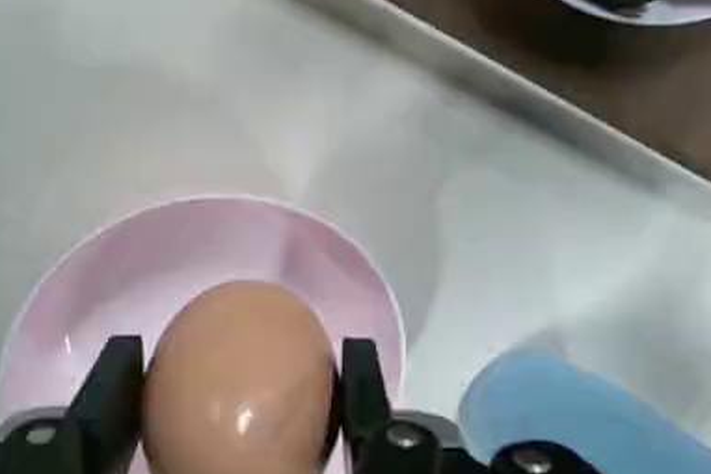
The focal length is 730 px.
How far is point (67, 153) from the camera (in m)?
0.229
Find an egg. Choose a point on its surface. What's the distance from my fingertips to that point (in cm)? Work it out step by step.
Where the fingertips would meet: at (244, 378), depth: about 15.6 cm
Egg: at (239, 374), depth: about 12.9 cm
Ahead = object depth - fingertip depth = 12.9 - 15.6 = -2.7 cm
Right of the fingertips: about 0.1 cm
Down from the fingertips: about -0.9 cm
Total distance = sqrt(ahead^2 + right^2 + down^2) = sqrt((-2.7)^2 + 0.1^2 + (-0.9)^2) = 2.8 cm
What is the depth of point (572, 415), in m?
0.245
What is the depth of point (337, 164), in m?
0.253
